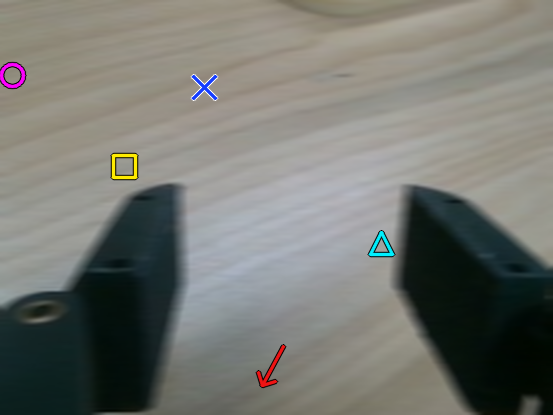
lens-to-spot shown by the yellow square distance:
5.8 inches
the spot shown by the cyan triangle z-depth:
6.1 inches
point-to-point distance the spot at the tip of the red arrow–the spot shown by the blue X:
4.1 inches
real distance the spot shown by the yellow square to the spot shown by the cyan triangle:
3.1 inches
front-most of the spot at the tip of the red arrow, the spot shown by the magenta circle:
the spot at the tip of the red arrow
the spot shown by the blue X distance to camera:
6.9 inches
